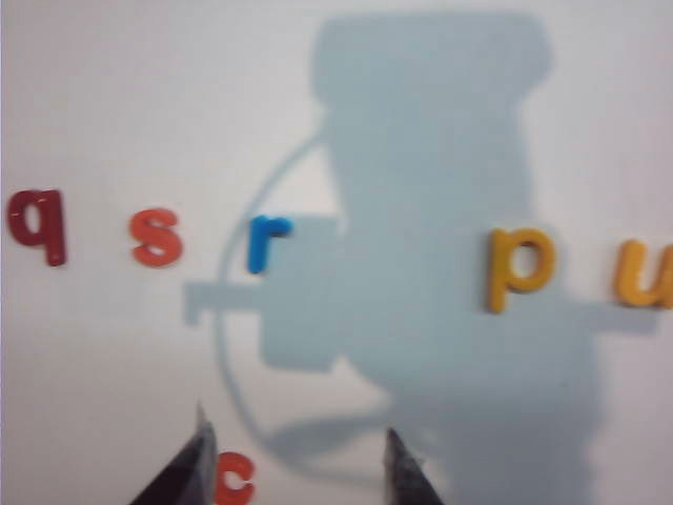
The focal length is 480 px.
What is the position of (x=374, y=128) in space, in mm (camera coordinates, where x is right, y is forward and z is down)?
(12, 182, -47)

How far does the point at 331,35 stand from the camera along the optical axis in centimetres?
17.9

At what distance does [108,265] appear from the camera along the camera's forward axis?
20.6 cm

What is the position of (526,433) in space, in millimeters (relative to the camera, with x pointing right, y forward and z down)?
(75, 195, 74)

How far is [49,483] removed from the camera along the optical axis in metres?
0.229

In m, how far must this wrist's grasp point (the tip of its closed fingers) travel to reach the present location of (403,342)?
0.105

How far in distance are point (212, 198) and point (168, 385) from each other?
8.6cm

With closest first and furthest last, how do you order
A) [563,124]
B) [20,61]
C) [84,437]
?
[563,124], [20,61], [84,437]

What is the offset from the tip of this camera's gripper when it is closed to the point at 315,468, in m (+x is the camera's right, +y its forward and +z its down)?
(-0.003, 0.114, 0.058)

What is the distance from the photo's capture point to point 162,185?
197 mm

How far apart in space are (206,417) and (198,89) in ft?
0.454

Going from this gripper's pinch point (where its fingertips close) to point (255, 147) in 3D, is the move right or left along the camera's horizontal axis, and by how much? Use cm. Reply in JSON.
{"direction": "left", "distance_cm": 2.6}

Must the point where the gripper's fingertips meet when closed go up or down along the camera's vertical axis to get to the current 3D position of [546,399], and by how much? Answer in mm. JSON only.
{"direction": "down", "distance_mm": 22}

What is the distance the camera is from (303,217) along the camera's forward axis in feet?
0.629

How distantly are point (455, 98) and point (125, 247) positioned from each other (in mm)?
147

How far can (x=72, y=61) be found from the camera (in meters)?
0.193

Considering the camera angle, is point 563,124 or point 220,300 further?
point 220,300

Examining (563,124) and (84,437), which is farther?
(84,437)

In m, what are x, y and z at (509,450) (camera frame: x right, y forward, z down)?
(0.068, 0.197, 0.082)

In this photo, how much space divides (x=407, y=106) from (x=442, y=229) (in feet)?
0.159

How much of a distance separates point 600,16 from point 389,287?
12.2cm

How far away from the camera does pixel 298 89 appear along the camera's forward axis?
0.602 feet

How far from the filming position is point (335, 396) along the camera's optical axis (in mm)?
203

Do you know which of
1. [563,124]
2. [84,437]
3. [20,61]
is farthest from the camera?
[84,437]

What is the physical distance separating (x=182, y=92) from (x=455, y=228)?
0.120m

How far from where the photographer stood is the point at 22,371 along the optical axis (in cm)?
22.0

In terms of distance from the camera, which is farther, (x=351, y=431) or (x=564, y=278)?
(x=351, y=431)
